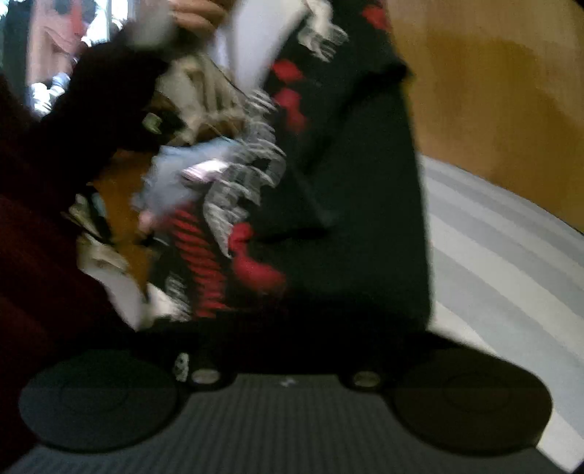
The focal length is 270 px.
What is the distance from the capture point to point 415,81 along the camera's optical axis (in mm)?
530

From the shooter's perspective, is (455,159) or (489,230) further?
(455,159)

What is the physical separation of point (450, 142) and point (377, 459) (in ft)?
2.120

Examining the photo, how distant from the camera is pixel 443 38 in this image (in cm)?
40.7

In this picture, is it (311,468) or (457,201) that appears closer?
(311,468)

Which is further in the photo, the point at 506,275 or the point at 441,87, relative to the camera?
the point at 441,87

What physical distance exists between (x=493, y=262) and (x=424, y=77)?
0.499m

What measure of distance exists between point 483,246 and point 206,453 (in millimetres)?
337

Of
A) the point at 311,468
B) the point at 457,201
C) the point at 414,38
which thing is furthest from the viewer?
the point at 414,38

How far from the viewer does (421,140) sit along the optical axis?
58.0 centimetres

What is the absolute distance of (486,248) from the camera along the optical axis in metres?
0.257

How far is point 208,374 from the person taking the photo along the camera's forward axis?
0.058m

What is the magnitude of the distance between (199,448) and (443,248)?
29.9 centimetres

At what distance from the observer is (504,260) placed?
236 mm

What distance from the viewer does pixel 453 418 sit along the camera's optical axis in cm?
3.9

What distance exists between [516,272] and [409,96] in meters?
0.526

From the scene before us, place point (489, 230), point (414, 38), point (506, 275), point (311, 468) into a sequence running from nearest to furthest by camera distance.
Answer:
point (311, 468), point (506, 275), point (489, 230), point (414, 38)

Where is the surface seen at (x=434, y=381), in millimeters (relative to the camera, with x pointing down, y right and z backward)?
(34, 35, -51)

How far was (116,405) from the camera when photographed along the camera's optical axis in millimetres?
41

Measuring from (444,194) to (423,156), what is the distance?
237mm

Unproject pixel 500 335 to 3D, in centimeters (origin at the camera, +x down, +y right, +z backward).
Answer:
(8.1, 17.5, -16.2)

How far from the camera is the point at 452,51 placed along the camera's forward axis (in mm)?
406

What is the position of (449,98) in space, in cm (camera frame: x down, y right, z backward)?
(-31.1, 36.1, -47.0)
